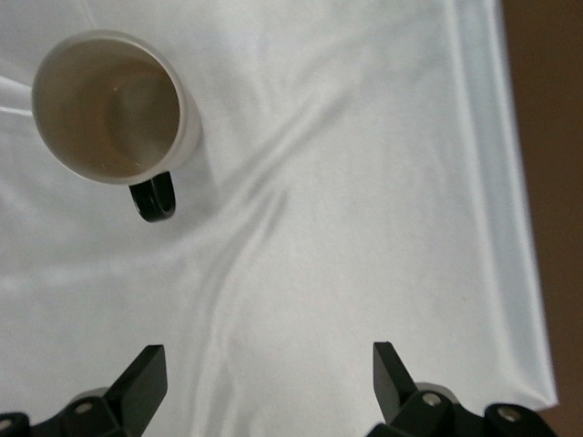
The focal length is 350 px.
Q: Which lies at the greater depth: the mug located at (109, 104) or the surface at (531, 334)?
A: The surface at (531, 334) is further away.
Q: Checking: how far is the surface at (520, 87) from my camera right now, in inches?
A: Looks like 12.9 inches.
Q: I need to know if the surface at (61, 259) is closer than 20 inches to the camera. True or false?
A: true
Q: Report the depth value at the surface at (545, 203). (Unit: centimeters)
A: Maybe 35.2 centimeters.
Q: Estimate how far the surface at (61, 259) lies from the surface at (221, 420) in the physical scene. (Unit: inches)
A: I get 8.6 inches.
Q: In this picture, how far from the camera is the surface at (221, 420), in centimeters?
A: The depth is 35.4 centimeters.
